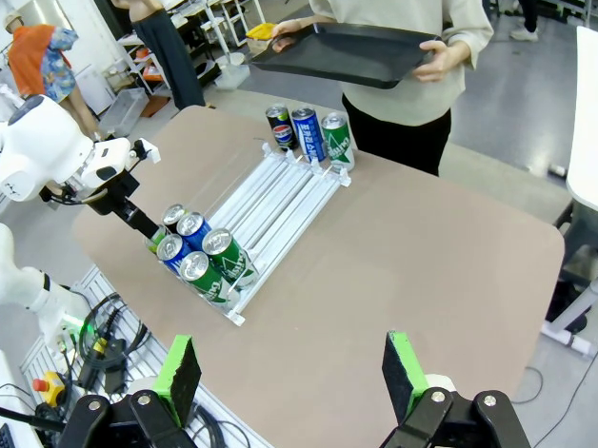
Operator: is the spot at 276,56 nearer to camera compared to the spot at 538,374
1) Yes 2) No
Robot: 1)
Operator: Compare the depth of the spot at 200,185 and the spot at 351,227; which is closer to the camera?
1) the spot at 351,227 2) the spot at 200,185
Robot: 1)
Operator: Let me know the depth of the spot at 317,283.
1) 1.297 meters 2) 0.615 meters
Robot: 2)
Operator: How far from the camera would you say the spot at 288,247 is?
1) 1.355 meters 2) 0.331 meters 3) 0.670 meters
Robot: 3)
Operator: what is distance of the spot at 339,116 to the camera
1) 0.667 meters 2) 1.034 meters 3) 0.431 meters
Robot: 1)
